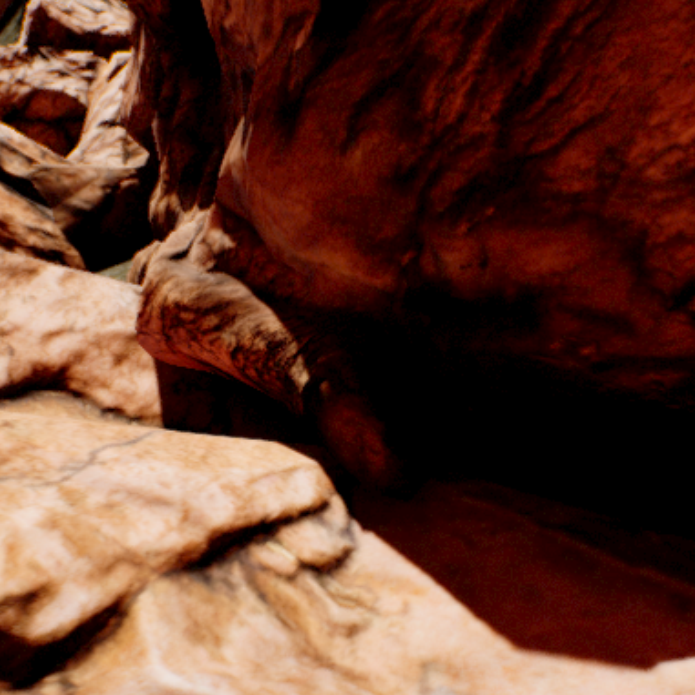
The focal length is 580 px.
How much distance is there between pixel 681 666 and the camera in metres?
4.38

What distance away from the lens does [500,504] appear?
6.89m

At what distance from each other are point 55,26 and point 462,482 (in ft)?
127

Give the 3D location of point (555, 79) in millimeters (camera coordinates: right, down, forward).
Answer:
(1914, -2445, 5709)

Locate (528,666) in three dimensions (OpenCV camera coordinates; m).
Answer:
(1.62, 2.87, 5.04)

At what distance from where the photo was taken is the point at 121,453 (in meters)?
8.33

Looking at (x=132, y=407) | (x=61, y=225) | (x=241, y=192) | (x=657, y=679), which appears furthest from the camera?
(x=61, y=225)

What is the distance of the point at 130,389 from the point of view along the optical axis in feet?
37.3

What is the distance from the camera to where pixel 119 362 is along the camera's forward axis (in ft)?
38.5

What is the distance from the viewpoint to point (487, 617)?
5649mm

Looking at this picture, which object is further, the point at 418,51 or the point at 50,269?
the point at 50,269

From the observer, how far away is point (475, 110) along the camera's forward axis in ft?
20.2

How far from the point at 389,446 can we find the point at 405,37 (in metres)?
4.68

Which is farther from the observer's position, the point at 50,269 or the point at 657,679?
the point at 50,269

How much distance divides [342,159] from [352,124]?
0.49 metres

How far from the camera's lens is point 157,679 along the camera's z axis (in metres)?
5.39

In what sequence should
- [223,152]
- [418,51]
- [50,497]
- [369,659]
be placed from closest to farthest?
[369,659] < [418,51] < [50,497] < [223,152]

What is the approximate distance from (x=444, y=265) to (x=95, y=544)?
17.1 ft

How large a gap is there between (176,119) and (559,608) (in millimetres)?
15229

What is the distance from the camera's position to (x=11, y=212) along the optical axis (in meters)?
19.2

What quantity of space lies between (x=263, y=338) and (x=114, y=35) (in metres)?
35.5

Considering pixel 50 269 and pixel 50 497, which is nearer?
pixel 50 497

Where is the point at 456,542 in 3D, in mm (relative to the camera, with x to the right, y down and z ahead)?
(1265, 2286, 6627)
